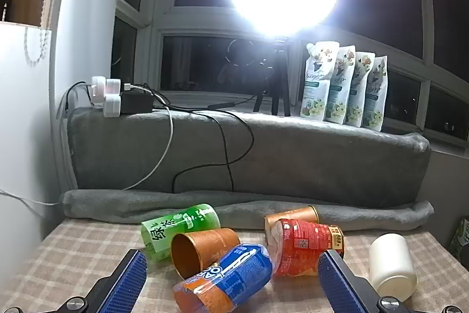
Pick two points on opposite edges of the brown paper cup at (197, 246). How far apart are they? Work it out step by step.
Physical span ~ 9.4 cm
Opposite edges: (173, 262), (227, 228)
Apparent span = sqrt((227 - 173)**2 + (262 - 228)**2) = 64 px
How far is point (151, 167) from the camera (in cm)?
46.6
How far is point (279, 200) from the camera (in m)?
0.483
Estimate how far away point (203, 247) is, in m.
0.308
